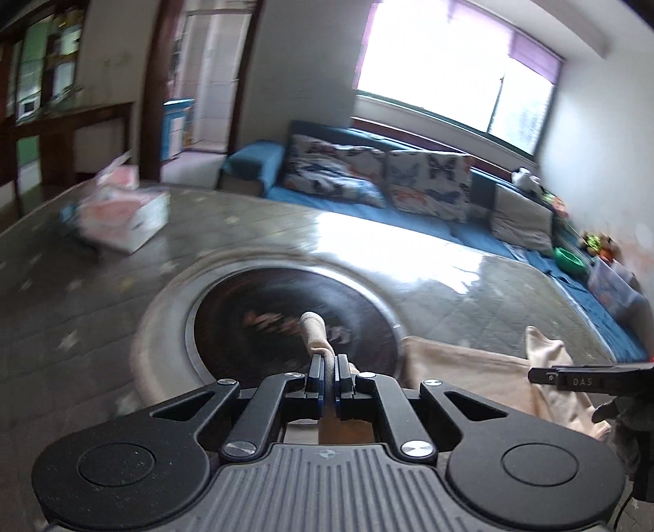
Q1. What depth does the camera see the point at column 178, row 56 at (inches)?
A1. 103.1 inches, roughly.

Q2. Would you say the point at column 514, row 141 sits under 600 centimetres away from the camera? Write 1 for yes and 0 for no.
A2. 1

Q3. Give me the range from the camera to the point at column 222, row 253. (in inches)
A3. It's roughly 15.8 inches from the lens.

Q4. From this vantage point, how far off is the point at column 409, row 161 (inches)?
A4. Maybe 71.7 inches.

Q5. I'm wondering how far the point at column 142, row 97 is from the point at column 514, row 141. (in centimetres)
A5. Approximately 348.7 centimetres.

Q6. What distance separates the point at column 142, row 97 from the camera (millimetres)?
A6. 1657 millimetres or so.

